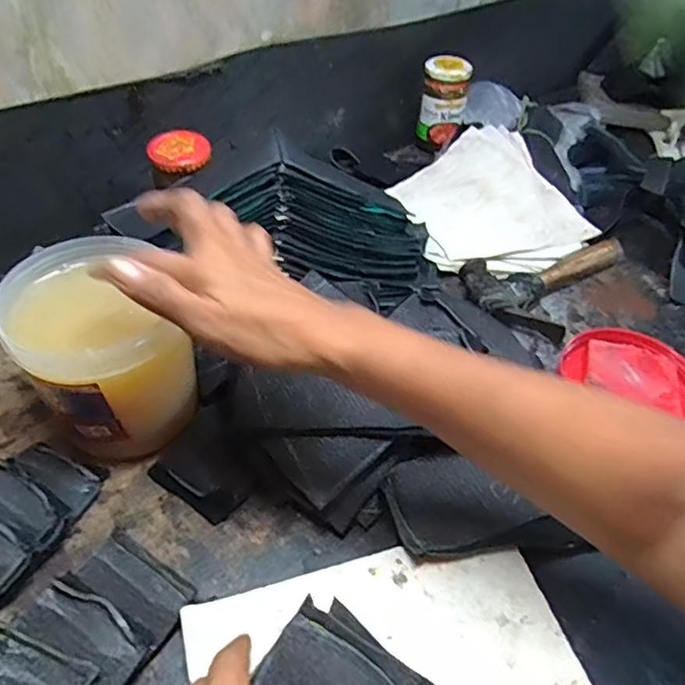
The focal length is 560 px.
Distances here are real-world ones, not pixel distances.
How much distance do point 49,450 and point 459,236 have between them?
0.473m

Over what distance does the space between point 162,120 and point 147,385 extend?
1.037 feet

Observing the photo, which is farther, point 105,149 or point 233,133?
point 233,133

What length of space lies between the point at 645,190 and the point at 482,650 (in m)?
0.571

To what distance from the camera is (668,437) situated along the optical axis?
0.285m

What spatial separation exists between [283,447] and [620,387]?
11.65 inches

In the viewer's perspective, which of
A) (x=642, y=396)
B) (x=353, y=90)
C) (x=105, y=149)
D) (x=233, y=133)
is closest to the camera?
(x=642, y=396)

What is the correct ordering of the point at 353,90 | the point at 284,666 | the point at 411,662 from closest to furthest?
the point at 284,666 < the point at 411,662 < the point at 353,90

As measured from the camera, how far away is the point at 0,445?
0.445m

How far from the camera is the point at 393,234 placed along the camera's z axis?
0.545m

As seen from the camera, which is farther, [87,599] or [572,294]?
[572,294]

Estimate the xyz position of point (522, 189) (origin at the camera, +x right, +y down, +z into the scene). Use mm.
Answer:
(209, -177, 656)

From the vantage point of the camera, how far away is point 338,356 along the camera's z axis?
304 mm

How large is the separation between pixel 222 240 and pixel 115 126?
12.50 inches

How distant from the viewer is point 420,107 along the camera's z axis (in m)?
0.764

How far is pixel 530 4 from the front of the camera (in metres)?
0.833

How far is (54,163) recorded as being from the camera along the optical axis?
56.4 centimetres

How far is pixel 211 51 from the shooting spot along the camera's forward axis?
1.941 ft

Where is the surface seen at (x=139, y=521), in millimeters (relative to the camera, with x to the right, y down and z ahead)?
(-147, 129, 409)

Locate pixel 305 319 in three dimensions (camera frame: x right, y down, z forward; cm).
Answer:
(-2.0, -1.3, 30.9)

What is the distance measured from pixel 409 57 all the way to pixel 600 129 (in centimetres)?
27.9

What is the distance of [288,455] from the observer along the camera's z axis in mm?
406

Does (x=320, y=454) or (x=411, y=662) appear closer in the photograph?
(x=411, y=662)
